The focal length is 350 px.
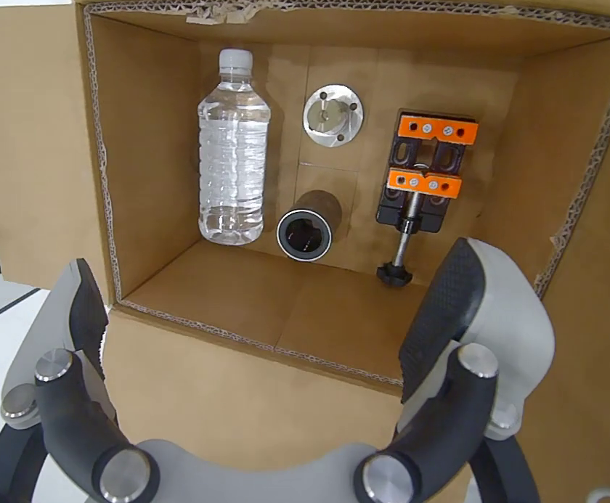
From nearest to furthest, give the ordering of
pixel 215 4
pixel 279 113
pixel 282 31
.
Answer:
pixel 215 4
pixel 282 31
pixel 279 113

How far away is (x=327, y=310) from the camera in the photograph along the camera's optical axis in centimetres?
33.5

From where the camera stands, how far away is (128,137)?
0.865 ft

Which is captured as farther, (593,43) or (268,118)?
(268,118)

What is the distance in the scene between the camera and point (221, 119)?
0.309m

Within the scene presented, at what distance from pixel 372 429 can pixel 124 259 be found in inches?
9.41

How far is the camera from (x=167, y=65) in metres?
0.290

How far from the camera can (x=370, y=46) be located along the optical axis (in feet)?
1.001

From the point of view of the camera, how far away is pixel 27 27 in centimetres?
19.5

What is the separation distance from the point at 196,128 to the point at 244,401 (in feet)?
0.882

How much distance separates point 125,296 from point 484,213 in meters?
0.334

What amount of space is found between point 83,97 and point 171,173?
0.408ft

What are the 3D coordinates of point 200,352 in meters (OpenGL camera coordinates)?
(-0.086, -0.085, -0.288)

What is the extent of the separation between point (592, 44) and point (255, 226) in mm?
286

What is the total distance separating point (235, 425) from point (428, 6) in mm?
322

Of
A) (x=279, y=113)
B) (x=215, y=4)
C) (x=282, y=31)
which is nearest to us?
(x=215, y=4)

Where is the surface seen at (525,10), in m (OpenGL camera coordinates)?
(0.102, 0.109, -0.160)

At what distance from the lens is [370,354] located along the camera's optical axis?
295mm

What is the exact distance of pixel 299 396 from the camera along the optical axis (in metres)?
0.283

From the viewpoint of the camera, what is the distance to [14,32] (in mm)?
197

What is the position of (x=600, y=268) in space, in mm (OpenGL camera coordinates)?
(147, -9, -192)

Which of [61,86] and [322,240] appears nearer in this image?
[61,86]
